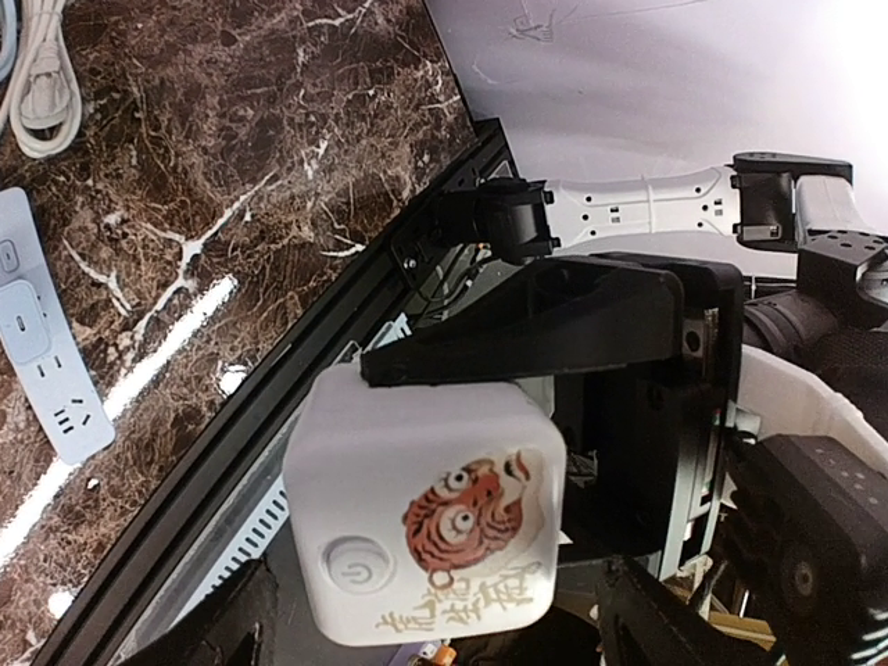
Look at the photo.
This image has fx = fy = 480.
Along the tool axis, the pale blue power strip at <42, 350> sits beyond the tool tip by 10.6 cm.
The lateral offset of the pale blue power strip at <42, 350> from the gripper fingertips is 20.5 cm to the left.
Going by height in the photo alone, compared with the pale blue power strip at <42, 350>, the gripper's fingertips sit lower.
